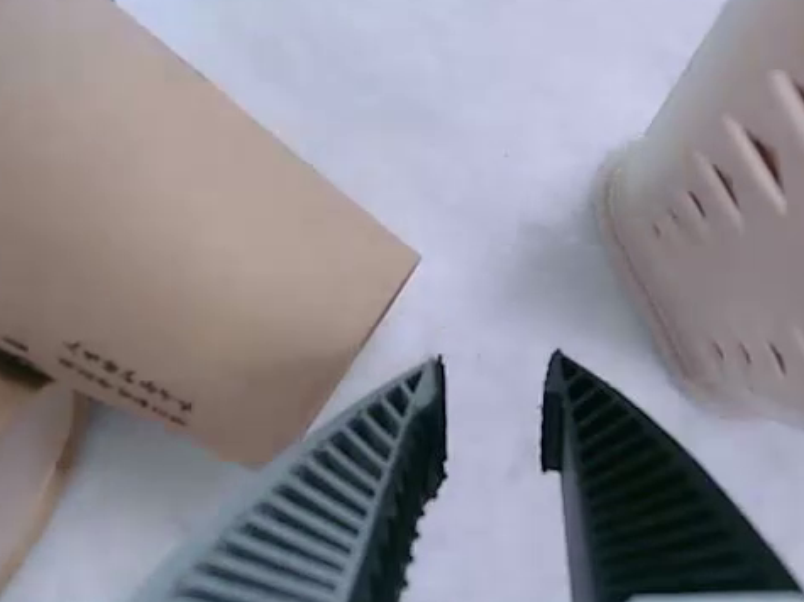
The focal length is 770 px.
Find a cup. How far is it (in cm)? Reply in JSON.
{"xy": [136, 213], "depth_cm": 12.2}
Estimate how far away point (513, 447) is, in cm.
17.5
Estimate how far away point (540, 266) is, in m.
0.178
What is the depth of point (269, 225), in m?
0.129
